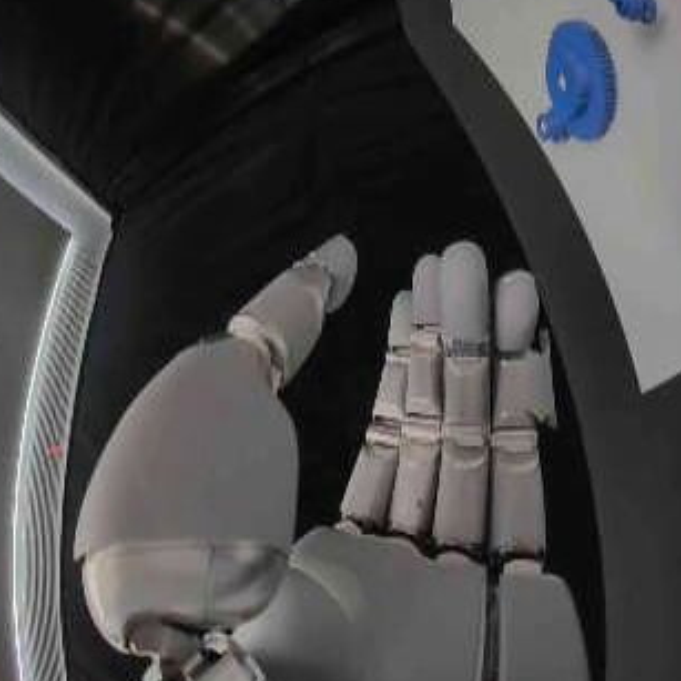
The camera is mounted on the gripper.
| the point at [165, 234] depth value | 1.159 m |
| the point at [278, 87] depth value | 1.159 m |
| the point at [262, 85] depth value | 1.152 m |
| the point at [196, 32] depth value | 0.896 m |
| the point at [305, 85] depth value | 1.127 m |
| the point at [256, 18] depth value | 0.939 m |
